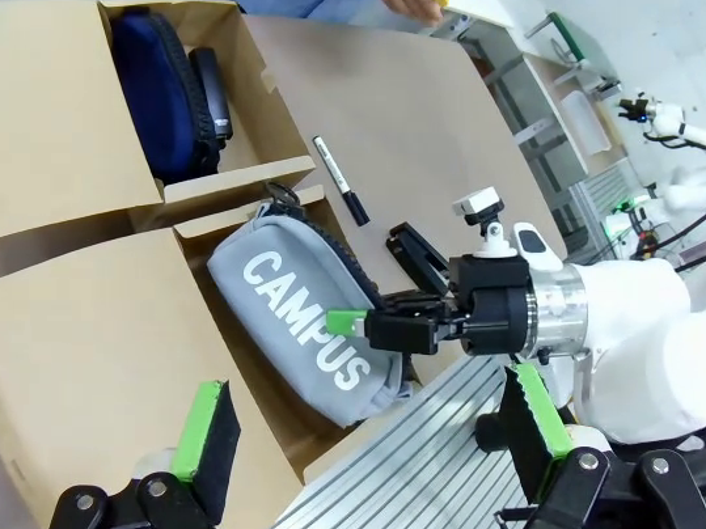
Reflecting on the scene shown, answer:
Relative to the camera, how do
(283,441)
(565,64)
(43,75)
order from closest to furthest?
1. (43,75)
2. (283,441)
3. (565,64)

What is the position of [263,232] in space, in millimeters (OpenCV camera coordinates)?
(-77, -28, 404)

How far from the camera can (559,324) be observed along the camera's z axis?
0.38m

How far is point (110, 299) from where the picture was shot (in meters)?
0.31

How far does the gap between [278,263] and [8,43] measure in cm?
32.0

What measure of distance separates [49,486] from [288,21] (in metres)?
0.72

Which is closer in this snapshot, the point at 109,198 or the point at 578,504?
the point at 578,504

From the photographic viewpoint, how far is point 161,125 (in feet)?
1.38

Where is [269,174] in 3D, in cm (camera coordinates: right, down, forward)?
(-8.1, -8.7, 44.9)

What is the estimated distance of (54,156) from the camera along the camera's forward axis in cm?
31.1

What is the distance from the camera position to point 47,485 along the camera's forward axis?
0.22 metres

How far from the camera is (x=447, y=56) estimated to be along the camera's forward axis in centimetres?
101.5

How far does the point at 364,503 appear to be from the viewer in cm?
65.7

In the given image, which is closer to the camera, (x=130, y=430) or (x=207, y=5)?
(x=130, y=430)

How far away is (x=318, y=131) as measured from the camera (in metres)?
0.65

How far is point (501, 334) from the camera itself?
38.9cm

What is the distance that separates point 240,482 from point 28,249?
275mm

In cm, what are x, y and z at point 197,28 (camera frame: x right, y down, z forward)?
(-19.5, -29.8, 52.5)

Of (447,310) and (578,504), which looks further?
(447,310)

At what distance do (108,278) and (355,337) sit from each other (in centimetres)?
22.4

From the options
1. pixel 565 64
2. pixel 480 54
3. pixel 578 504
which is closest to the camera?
pixel 578 504

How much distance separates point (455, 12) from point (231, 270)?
1.22 m

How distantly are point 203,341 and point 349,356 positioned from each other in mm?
139
